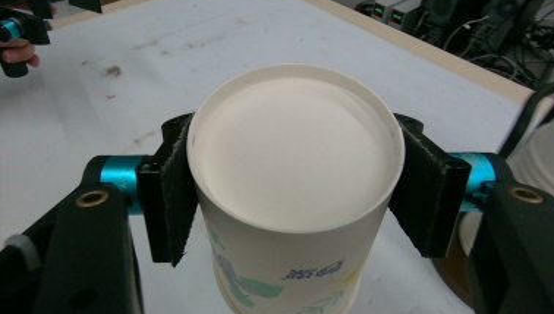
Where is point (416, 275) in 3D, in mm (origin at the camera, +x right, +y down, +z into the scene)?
(104, 88, 241)

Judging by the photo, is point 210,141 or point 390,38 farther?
point 390,38

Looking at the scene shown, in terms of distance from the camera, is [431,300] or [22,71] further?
[22,71]

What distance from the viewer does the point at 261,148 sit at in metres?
0.088

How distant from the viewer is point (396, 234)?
26.2 cm

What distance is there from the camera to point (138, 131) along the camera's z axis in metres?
0.338

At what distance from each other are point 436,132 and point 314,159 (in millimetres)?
297

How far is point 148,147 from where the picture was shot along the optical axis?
32.3 centimetres

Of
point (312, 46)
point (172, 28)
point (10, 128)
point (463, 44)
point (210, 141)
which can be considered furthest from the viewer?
point (463, 44)

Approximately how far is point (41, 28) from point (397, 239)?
343 mm

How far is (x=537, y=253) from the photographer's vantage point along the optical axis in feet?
0.188

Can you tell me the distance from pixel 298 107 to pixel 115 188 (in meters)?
0.055

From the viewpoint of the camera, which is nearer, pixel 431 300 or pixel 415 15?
pixel 431 300

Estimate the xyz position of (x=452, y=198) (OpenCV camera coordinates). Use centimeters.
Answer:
(4.2, 1.0, 7.8)

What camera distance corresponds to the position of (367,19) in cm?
54.4

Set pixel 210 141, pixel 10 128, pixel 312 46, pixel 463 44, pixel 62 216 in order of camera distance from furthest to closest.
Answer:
pixel 463 44 > pixel 312 46 > pixel 10 128 > pixel 210 141 > pixel 62 216

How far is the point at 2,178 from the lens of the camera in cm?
29.5

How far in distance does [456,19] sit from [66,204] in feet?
5.699

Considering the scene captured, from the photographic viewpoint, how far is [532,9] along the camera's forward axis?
4.782ft

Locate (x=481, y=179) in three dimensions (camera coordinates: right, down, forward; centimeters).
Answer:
(5.1, 0.6, 8.2)

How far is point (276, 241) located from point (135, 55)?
44.5 centimetres

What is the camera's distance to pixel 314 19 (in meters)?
0.506

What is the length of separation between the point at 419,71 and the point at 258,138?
387 mm
